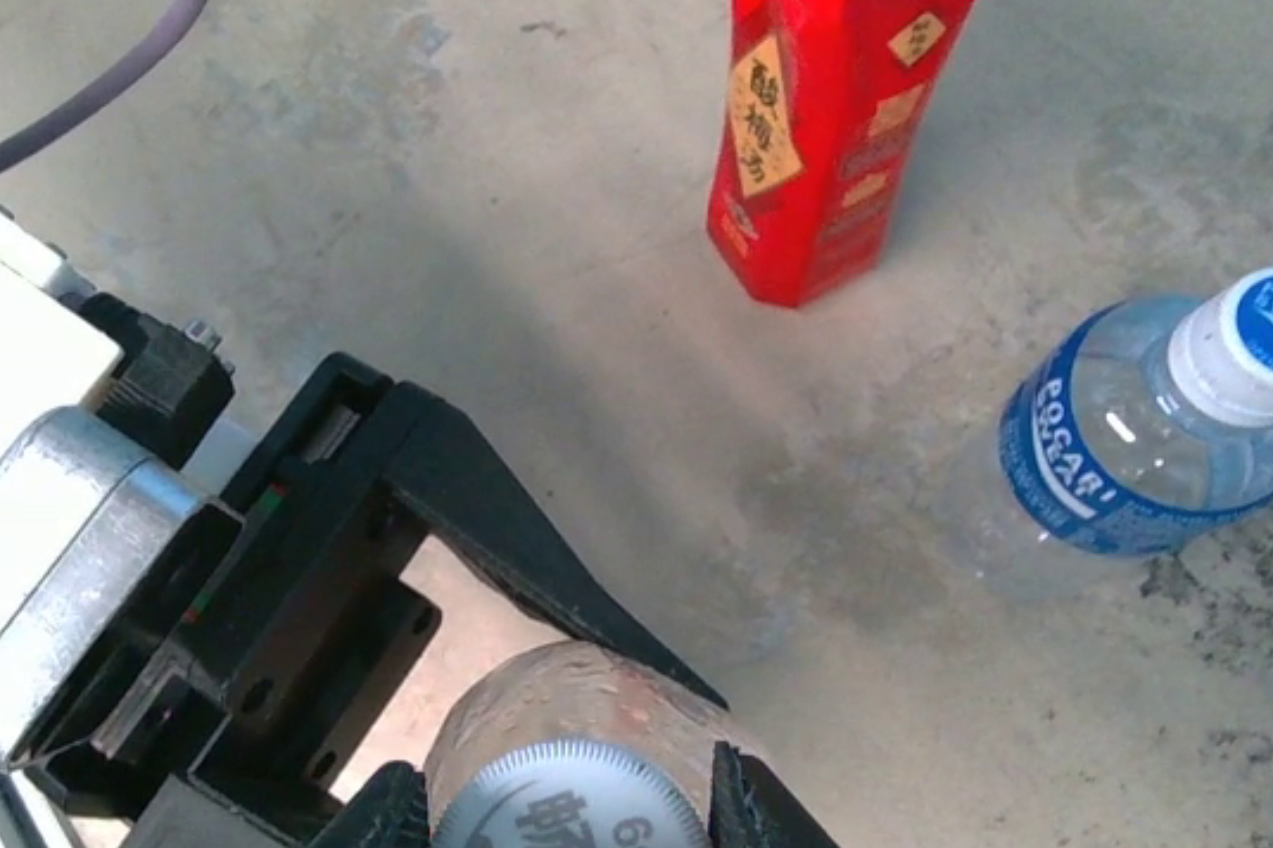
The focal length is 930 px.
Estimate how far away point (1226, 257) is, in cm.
36.7
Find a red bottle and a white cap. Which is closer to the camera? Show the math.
Red bottle: pixel (849, 10), depth ≈ 23.1 cm
White cap: pixel (1245, 352), depth ≈ 19.7 cm
Depths: 19.7 < 23.1
Answer: white cap
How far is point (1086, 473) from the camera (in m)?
0.239
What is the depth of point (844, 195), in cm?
31.0
